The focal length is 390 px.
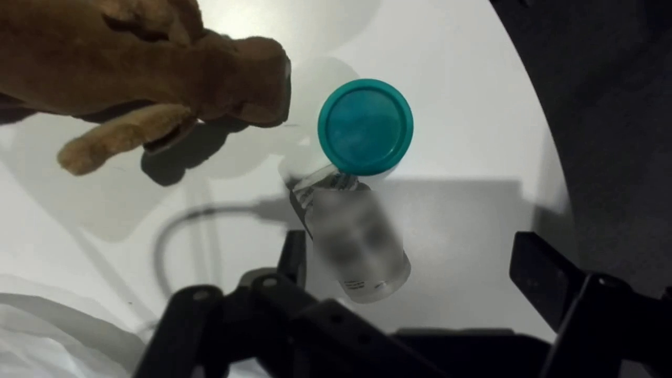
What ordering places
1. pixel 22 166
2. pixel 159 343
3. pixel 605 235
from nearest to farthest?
pixel 159 343, pixel 22 166, pixel 605 235

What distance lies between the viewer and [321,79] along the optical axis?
247 mm

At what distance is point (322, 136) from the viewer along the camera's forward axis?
7.86 inches

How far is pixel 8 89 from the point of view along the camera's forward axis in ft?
0.61

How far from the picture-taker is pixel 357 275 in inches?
8.93

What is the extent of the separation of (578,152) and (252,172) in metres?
1.10

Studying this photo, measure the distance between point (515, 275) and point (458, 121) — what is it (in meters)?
0.13

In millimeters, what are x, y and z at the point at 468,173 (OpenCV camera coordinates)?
(91, -12, 268)

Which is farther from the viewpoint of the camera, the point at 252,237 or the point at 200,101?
the point at 252,237

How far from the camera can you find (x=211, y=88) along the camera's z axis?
0.638ft

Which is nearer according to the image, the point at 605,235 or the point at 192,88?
the point at 192,88

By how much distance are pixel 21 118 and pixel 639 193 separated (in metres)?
1.37

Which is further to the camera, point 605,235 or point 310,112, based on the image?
point 605,235

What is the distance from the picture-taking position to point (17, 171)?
0.792ft

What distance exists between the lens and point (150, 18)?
6.81 inches

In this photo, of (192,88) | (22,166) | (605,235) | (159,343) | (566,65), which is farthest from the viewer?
(605,235)

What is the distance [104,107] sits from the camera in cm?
20.8

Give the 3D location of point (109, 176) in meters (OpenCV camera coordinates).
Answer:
(-0.146, -0.010, 0.247)

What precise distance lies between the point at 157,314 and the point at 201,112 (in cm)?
15.5

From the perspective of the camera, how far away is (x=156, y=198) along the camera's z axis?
252 millimetres

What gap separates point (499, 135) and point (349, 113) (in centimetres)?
12.2

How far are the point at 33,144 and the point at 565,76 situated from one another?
115.7 cm

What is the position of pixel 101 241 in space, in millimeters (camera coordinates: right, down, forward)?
(-156, 33, 255)
